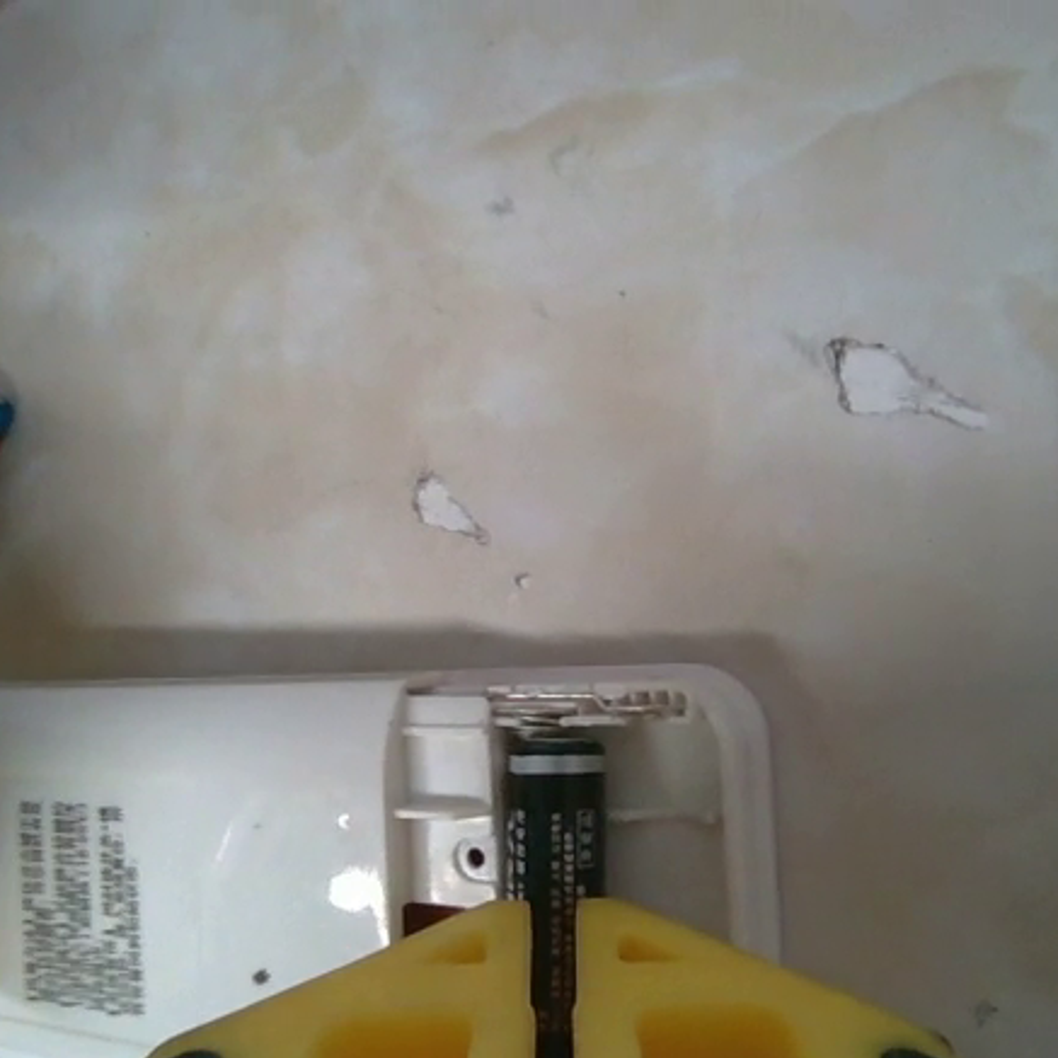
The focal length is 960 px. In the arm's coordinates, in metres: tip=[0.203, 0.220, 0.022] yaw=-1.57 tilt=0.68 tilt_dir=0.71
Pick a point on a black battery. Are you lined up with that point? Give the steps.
Black battery: at (558, 826)
Going straight down, the gripper lands at: (606, 916)
Gap right in the image ≈ 0.001 m
Gap up in the image ≈ 0.013 m
Image right, in the arm's axes = (cos(yaw), sin(yaw)) = (cos(-1.57), sin(-1.57)) = (0.001, -1.000)
Image up, in the arm's axes = (-sin(yaw), cos(yaw)) = (1.000, 0.001)
Move = gap right × image right + gap up × image up = 0.001 × (0.001, -1.000) + 0.013 × (1.000, 0.001) = (0.013, -0.001) m
Target = tip + move = (0.203, 0.220) + (0.013, -0.001) = (0.216, 0.219) m
Length of the move = √(0.013² + (-0.001)²) = 0.013 m
Lined up (within 0.02 m)? 0.013 < 0.02, so yes
